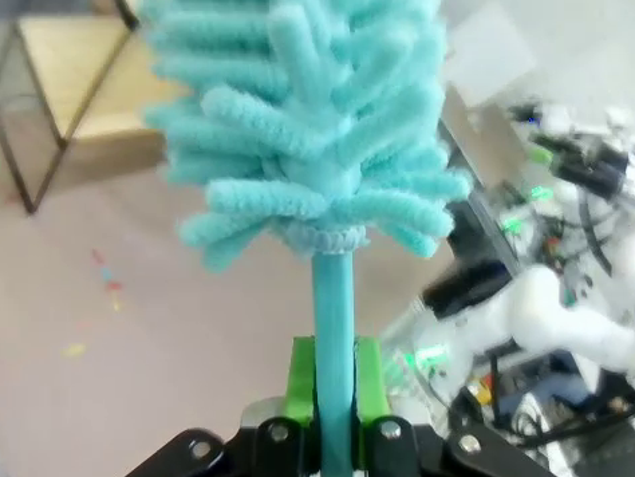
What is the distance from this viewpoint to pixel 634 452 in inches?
110.78

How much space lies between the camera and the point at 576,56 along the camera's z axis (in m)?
3.062

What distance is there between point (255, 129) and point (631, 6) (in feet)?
12.441

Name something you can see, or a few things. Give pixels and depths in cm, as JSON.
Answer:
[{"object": "fluffy duster", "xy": [303, 90], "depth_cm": 10.1}]

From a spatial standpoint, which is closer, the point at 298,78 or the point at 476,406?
the point at 298,78

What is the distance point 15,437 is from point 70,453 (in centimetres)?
6.9

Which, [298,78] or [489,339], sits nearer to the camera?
[298,78]

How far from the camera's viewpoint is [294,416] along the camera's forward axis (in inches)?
4.58

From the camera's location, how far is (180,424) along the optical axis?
0.595 meters

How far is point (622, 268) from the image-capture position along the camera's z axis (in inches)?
28.32

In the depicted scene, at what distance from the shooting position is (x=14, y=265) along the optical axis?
527 millimetres

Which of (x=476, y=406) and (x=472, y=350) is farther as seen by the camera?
(x=476, y=406)

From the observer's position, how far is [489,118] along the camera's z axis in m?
2.662

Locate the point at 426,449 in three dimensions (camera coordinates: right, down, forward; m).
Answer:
(0.026, 0.050, 0.106)

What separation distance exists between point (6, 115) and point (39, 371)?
370 mm

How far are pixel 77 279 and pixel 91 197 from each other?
0.130 meters

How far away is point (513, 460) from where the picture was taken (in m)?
0.093

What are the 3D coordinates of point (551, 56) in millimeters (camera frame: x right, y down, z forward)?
(1739, -1364, 3174)
